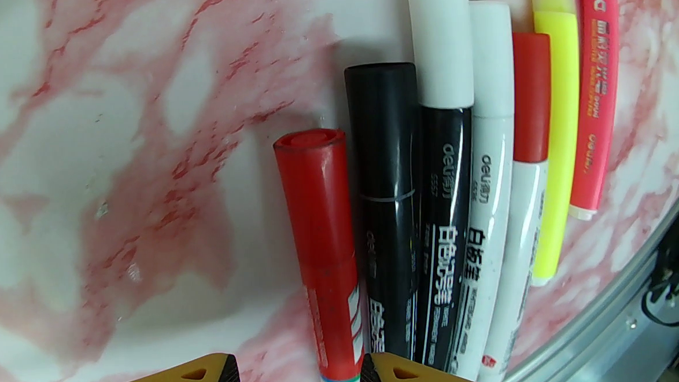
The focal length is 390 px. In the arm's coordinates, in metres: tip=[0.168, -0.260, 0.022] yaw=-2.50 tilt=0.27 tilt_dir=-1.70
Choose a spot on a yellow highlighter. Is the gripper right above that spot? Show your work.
Yellow highlighter: pixel (554, 109)
Where the gripper would land: (264, 313)
Gap right in the image ~ 0.088 m
Gap up in the image ~ 0.063 m
Image right, in the arm's axes = (cos(yaw), sin(yaw)) = (cos(-2.50), sin(-2.50)) = (-0.801, -0.598)
Image up, in the arm's axes = (-sin(yaw), cos(yaw)) = (0.598, -0.801)
Move = gap right * image right + gap up * image up = 0.088 * (-0.801, -0.598) + 0.063 * (0.598, -0.801) = (-0.033, -0.103) m
Goal = tip + move = (0.168, -0.260) + (-0.033, -0.103) = (0.135, -0.363) m
Distance to move = sqrt((-0.033)**2 + (-0.103)**2) = 0.108 m
Lined up (within 0.02 m)? 0.108 >= 0.02, so no
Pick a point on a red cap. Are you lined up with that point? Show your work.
Red cap: pixel (532, 96)
Where the gripper would land: (264, 313)
Gap right in the image ~ 0.074 m
Gap up in the image ~ 0.066 m
Image right, in the arm's axes = (cos(yaw), sin(yaw)) = (cos(-2.50), sin(-2.50)) = (-0.801, -0.598)
Image up, in the arm's axes = (-sin(yaw), cos(yaw)) = (0.598, -0.801)
Move = gap right * image right + gap up * image up = 0.074 * (-0.801, -0.598) + 0.066 * (0.598, -0.801) = (-0.020, -0.097) m
Goal = tip + move = (0.168, -0.260) + (-0.020, -0.097) = (0.148, -0.357) m
Distance to move = sqrt((-0.020)**2 + (-0.097)**2) = 0.099 m
Lined up (within 0.02 m)? 0.099 >= 0.02, so no
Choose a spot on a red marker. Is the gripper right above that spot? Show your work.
Red marker: pixel (320, 250)
Where the gripper would land: (264, 313)
Gap right in the image ~ 0.012 m
Gap up in the image ~ 0.026 m
Image right, in the arm's axes = (cos(yaw), sin(yaw)) = (cos(-2.50), sin(-2.50)) = (-0.801, -0.598)
Image up, in the arm's axes = (-sin(yaw), cos(yaw)) = (0.598, -0.801)
Move = gap right * image right + gap up * image up = 0.012 * (-0.801, -0.598) + 0.026 * (0.598, -0.801) = (0.006, -0.028) m
Goal = tip + move = (0.168, -0.260) + (0.006, -0.028) = (0.174, -0.288) m
Distance to move = sqrt(0.006**2 + (-0.028)**2) = 0.029 m
Lined up (within 0.02 m)? 0.029 >= 0.02, so no
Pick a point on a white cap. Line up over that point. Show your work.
White cap: pixel (441, 47)
Where the gripper would land: (264, 313)
Gap right in the image ~ 0.039 m
Gap up in the image ~ 0.076 m
Image right, in the arm's axes = (cos(yaw), sin(yaw)) = (cos(-2.50), sin(-2.50)) = (-0.801, -0.598)
Image up, in the arm's axes = (-sin(yaw), cos(yaw)) = (0.598, -0.801)
Move = gap right * image right + gap up * image up = 0.039 * (-0.801, -0.598) + 0.076 * (0.598, -0.801) = (0.014, -0.084) m
Goal = tip + move = (0.168, -0.260) + (0.014, -0.084) = (0.182, -0.344) m
Distance to move = sqrt(0.014**2 + (-0.084)**2) = 0.085 m
Lined up before moving (within 0.02 m)? 0.085 >= 0.02, so no
